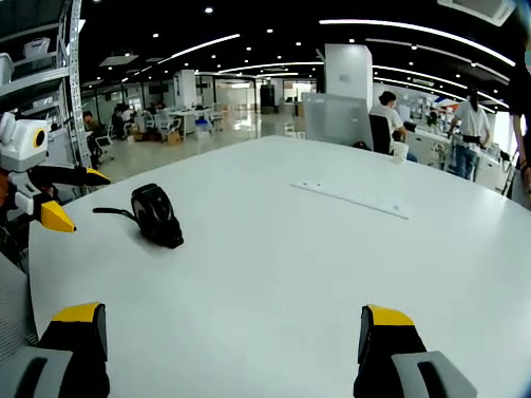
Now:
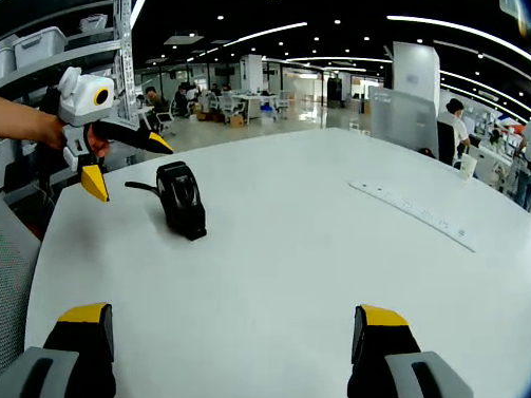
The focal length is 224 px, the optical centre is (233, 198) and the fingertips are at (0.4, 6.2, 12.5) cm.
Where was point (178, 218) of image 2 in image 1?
[158, 231]
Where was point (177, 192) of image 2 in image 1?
[156, 210]
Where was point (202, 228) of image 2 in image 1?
[180, 237]
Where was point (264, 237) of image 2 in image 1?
[232, 238]
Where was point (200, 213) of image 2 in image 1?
[175, 225]
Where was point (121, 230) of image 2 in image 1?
[105, 250]
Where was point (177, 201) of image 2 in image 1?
[157, 217]
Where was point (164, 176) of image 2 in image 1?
[141, 198]
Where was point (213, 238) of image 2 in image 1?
[190, 246]
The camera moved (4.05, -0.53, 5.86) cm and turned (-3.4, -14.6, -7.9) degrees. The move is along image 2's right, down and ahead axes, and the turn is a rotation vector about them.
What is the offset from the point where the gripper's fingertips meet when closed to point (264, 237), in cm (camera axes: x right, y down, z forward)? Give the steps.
In image 1: (232, 238)
Lens distortion: small
Without the rotation = (232, 238) rotated by (3.4, 14.6, 7.9) degrees = (285, 229)
Disparity in x = 285 - 264 = 21 px
Pixels from centre = 285 - 233 = 52 px
Depth = (focal length * move right - pixels from centre * move ahead) / disparity = (224 * 4.05 - 52 * 5.86) / 21 = (907.2 - 304.72) / 21 = 602.48 / 21 = 28.7 cm
Right of the camera = (x - centre x) * depth / focal length = (264 - 233) * 28.7 / 224 = 4.0 cm
Down from the camera = (y - centre y) * depth / focal length = (237 - 198) * 28.7 / 224 = 5.0 cm
Offset = (right, down, depth) - fingertips = (4.0, 5.0, 28.7) - (0.4, 6.2, 12.5) = (3.6, -1.2, 16.2) cm
Would the fingertips close on that exact spot? no
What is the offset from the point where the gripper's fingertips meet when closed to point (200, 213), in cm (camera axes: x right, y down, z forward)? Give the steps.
In image 1: (175, 225)
Lens distortion: small
Without the rotation = (175, 225) rotated by (3.4, 14.6, 7.9) degrees = (231, 207)
Disparity in x = 231 - 200 = 31 px
Pixels from centre = 231 - 233 = -2 px
Depth = (focal length * move right - pixels from centre * move ahead) / disparity = (224 * 4.05 - (-2) * 5.86) / 31 = (907.2 - (-11.72)) / 31 = 918.92 / 31 = 29.6 cm
Right of the camera = (x - centre x) * depth / focal length = (200 - 233) * 29.6 / 224 = -4.4 cm
Down from the camera = (y - centre y) * depth / focal length = (213 - 198) * 29.6 / 224 = 2.0 cm
Offset = (right, down, depth) - fingertips = (-4.4, 2.0, 29.6) - (0.4, 6.2, 12.5) = (-4.8, -4.2, 17.1) cm
Would the fingertips close on that exact spot? no
